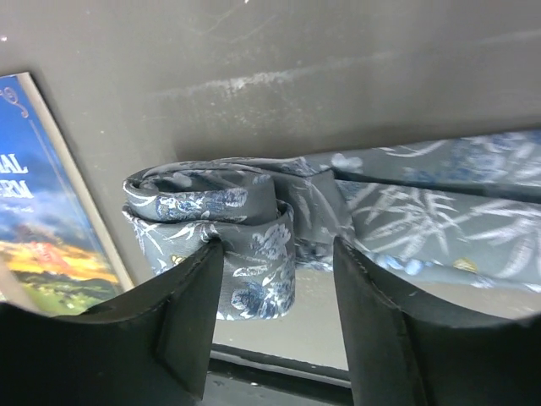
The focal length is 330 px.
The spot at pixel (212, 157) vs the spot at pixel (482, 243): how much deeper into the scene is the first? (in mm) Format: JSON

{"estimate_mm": 41}

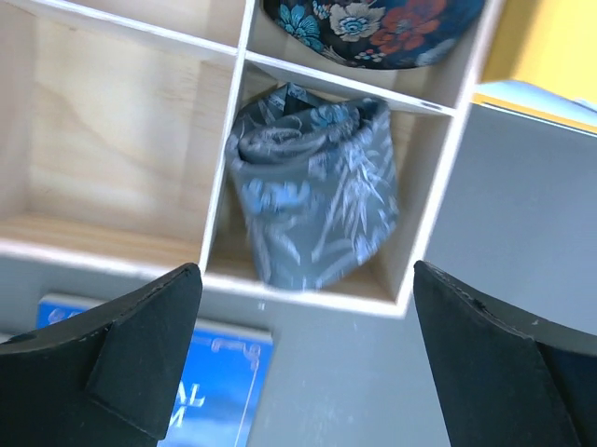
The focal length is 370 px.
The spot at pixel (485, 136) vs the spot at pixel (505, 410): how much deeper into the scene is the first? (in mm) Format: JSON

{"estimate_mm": 159}

